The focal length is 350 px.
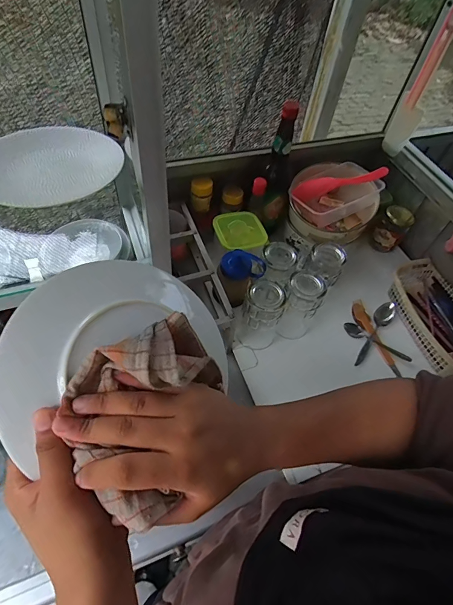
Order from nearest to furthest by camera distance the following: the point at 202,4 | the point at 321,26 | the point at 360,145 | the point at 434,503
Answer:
1. the point at 434,503
2. the point at 202,4
3. the point at 321,26
4. the point at 360,145

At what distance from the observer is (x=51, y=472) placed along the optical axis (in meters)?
0.232

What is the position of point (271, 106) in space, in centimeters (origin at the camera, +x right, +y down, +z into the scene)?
(10.2, -44.3, 78.8)

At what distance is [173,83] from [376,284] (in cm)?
59.9

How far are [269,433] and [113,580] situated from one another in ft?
0.498

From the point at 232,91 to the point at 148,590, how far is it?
53.51 inches

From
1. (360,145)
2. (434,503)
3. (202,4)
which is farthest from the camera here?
(360,145)

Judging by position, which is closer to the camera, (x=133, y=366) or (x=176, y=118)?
(x=133, y=366)

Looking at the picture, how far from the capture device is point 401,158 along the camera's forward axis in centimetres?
78.6

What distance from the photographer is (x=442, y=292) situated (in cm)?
75.2

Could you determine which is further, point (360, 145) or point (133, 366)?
point (360, 145)

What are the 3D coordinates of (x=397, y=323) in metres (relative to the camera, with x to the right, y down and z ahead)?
(0.350, 0.043, 0.711)

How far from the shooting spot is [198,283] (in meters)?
0.726

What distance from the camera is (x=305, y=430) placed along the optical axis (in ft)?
1.027

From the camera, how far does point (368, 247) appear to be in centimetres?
82.1

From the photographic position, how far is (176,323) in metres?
0.283

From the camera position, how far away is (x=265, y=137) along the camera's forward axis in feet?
2.742

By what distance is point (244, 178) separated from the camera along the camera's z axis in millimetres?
727

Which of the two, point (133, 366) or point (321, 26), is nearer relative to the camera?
point (133, 366)

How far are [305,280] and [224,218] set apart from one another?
201 millimetres

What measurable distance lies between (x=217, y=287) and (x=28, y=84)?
1.440ft

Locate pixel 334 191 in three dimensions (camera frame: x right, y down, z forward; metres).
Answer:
(0.242, -0.249, 0.782)

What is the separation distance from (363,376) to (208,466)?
48.4cm
